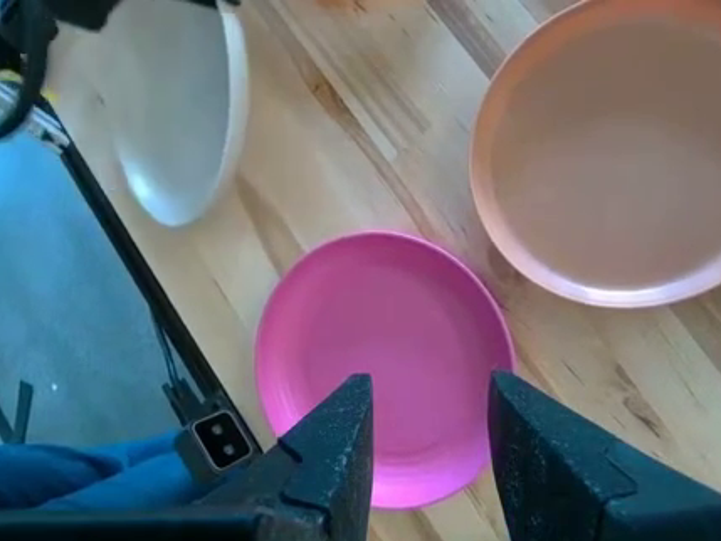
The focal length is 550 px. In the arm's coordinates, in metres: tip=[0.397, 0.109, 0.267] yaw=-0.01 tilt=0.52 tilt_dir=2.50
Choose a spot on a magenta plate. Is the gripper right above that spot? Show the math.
Magenta plate: at (382, 311)
Spot straight below the gripper: (572, 310)
Gap right in the picture ≈ -0.132 m
Gap up in the picture ≈ -0.004 m
Picture right, in the arm's axes = (cos(yaw), sin(yaw)) = (cos(-0.01), sin(-0.01)) = (1.000, -0.010)
Picture up, in the arm's axes = (-sin(yaw), cos(yaw)) = (0.010, 1.000)
Move = gap right * picture right + gap up * picture up = -0.132 * (1.000, -0.010) + (-0.004) * (0.010, 1.000) = (-0.132, -0.003) m
Goal = tip + move = (0.397, 0.109) + (-0.132, -0.003) = (0.265, 0.106) m
Length of the move = sqrt((-0.132)^2 + (-0.003)^2) = 0.132 m
Lined up (within 0.02 m)? 0.132 >= 0.02, so no
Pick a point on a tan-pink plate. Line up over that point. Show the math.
Tan-pink plate: at (644, 141)
Spot straight below the gripper: (572, 310)
Gap right in the picture ≈ 0.040 m
Gap up in the picture ≈ 0.104 m
Picture right, in the arm's axes = (cos(yaw), sin(yaw)) = (cos(-0.01), sin(-0.01)) = (1.000, -0.010)
Picture up, in the arm's axes = (-sin(yaw), cos(yaw)) = (0.010, 1.000)
Move = gap right * picture right + gap up * picture up = 0.040 * (1.000, -0.010) + 0.104 * (0.010, 1.000) = (0.041, 0.104) m
Goal = tip + move = (0.397, 0.109) + (0.041, 0.104) = (0.438, 0.213) m
Length of the move = sqrt(0.041^2 + 0.104^2) = 0.112 m
Lined up to begin with (within 0.02 m)? 0.112 >= 0.02, so no
